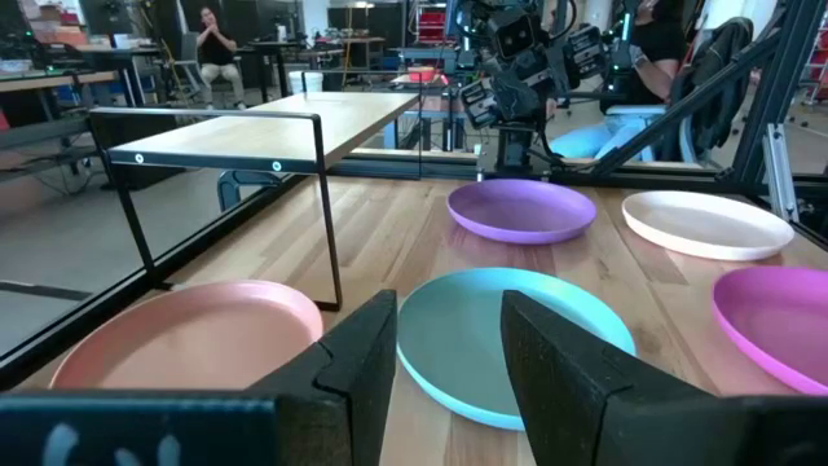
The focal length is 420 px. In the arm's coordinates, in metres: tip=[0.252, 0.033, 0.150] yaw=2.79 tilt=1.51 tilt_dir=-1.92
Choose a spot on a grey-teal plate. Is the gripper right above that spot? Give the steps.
Grey-teal plate: pixel (463, 339)
Spot straight below the gripper: below the image
Gap right in the image ≈ 0.025 m
Gap up in the image ≈ 0.196 m
Image right, in the arm's axes = (cos(yaw), sin(yaw)) = (cos(2.79), sin(2.79)) = (-0.939, 0.344)
Image up, in the arm's axes = (-sin(yaw), cos(yaw)) = (-0.344, -0.939)
Move = gap right × image right + gap up × image up = 0.025 × (-0.939, 0.344) + 0.196 × (-0.344, -0.939) = (-0.091, -0.175) m
Goal = tip + move = (0.252, 0.033) + (-0.091, -0.175) = (0.161, -0.142) m
Length of the move = √((-0.091)² + (-0.175)²) = 0.197 m
Lined up (within 0.02 m)? 0.197 ≥ 0.02, so no
